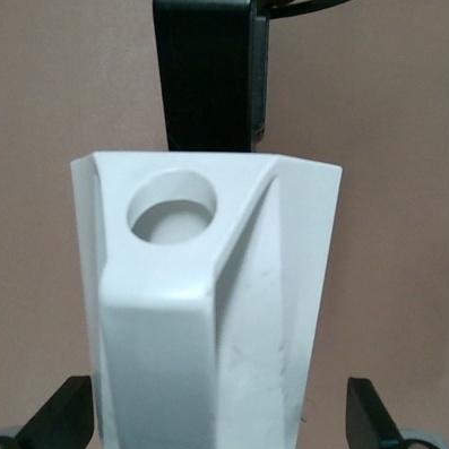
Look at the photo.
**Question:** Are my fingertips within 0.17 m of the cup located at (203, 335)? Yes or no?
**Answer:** yes

